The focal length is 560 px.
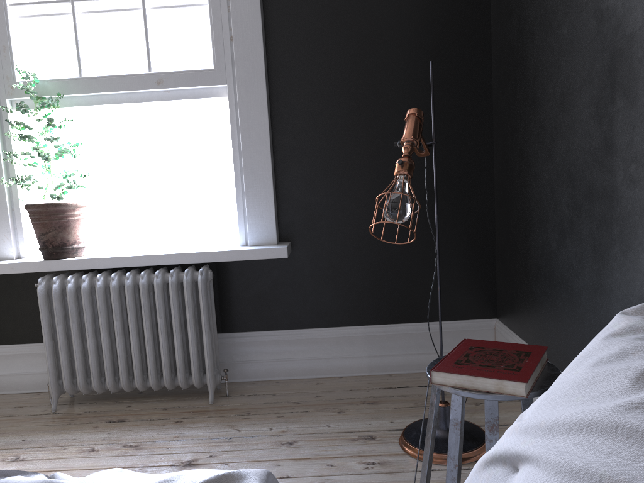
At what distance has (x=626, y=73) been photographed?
6.28ft

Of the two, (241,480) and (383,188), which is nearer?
(241,480)

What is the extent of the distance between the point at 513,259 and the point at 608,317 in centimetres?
113

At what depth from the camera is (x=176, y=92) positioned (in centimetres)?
345

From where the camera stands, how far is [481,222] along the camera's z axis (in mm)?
3577

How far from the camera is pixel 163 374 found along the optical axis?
334cm

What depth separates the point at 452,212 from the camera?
3.57 meters

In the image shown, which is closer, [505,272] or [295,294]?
[505,272]

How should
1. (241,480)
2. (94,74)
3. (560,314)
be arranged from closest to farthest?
(241,480), (560,314), (94,74)

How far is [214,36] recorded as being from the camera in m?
3.35

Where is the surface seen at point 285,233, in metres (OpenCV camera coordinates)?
(-0.23, -0.12, 3.61)

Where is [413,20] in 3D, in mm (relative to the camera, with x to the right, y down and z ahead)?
(562, -1425, 3423)

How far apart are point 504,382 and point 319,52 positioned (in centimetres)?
255

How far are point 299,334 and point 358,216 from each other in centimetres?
87

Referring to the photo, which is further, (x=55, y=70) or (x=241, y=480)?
(x=55, y=70)

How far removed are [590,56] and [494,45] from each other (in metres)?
1.32

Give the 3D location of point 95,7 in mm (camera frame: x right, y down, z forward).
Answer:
(-1368, -1481, 3364)

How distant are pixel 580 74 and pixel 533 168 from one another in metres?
0.65

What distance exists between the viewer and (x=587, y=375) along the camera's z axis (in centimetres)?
90

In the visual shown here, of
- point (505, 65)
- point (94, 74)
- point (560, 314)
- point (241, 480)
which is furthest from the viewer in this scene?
point (94, 74)

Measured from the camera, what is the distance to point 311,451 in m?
2.68

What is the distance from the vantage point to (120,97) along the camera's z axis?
3.46m

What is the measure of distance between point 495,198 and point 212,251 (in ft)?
5.89
